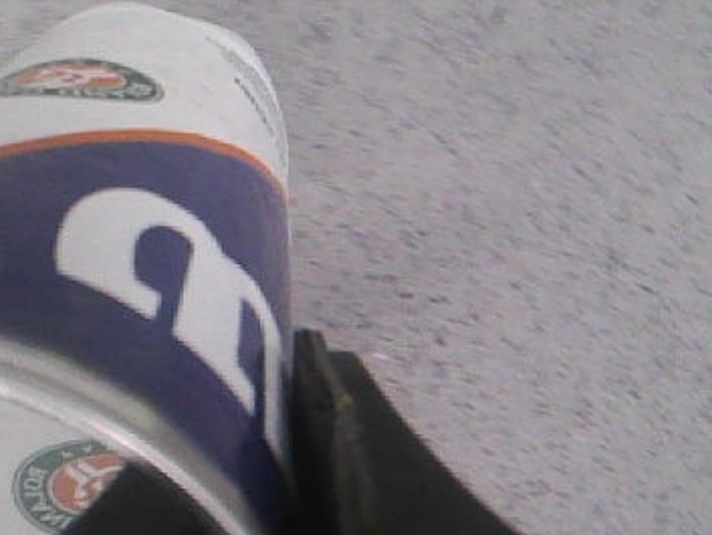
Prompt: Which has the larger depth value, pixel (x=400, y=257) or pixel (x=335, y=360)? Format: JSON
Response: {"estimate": "pixel (x=400, y=257)"}

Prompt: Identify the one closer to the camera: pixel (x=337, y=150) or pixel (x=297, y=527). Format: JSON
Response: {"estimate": "pixel (x=297, y=527)"}

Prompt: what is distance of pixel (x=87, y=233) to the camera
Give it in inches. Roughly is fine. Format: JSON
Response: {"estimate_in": 4}

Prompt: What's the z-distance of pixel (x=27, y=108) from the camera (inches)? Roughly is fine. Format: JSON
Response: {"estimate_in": 5}

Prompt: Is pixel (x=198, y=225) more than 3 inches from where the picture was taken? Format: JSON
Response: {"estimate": true}

